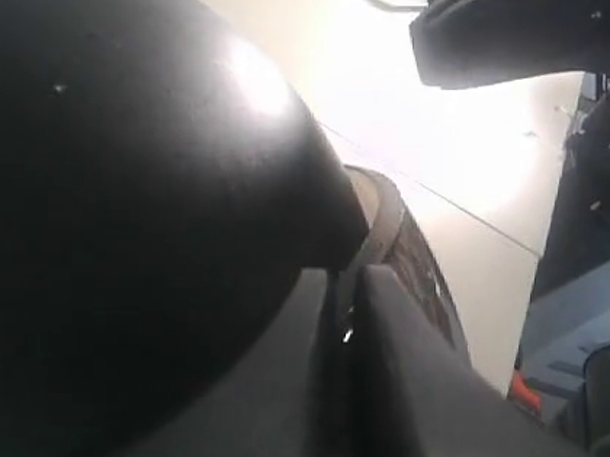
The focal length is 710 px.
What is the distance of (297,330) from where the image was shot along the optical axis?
0.093m

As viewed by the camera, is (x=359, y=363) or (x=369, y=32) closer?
(x=359, y=363)

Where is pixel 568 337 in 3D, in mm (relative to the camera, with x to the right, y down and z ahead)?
(561, 231, 1524)

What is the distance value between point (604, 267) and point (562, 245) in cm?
11.5

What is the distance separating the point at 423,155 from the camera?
981 millimetres

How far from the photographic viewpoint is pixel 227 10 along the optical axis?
109.2 cm

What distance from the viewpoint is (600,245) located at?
59.02 inches

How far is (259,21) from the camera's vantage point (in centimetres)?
110.7

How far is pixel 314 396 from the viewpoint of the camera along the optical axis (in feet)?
0.255

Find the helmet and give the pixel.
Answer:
[74,211]

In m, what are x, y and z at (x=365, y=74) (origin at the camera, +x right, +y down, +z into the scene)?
(0.095, -0.243, 1.106)

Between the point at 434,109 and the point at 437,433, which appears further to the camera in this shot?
the point at 434,109

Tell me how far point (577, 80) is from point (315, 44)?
609 mm

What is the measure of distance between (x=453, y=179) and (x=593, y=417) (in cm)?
49.5

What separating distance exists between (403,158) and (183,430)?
2.970ft

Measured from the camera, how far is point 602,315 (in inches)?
57.69

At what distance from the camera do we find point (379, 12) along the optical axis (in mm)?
1311

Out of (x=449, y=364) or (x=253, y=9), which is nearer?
(x=449, y=364)
